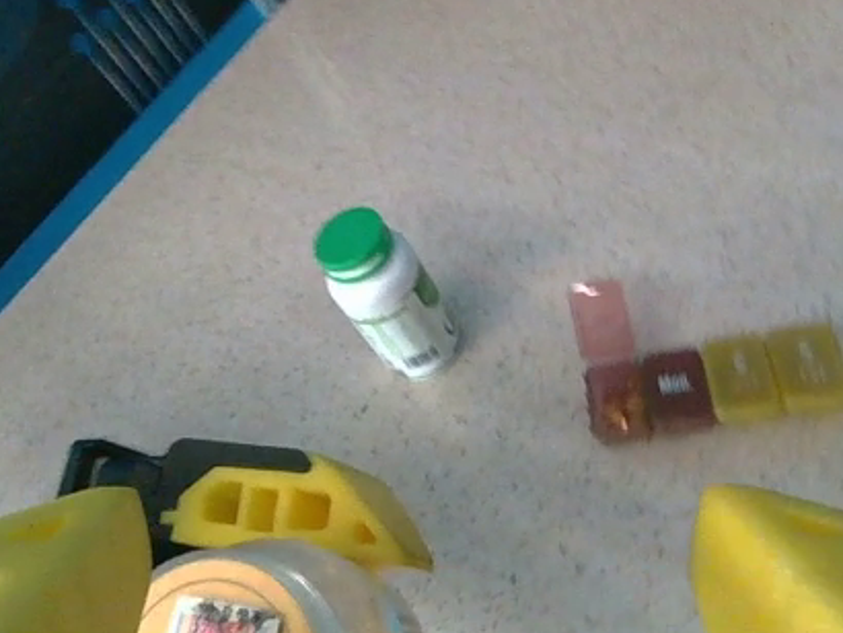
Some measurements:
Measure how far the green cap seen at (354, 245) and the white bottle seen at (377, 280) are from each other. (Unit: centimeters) 2.1
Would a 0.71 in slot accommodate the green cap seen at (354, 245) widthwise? No.
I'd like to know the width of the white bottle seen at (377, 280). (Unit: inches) 1.8
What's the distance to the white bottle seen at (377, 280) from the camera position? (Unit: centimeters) 41.1
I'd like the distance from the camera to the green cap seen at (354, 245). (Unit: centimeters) 40.7
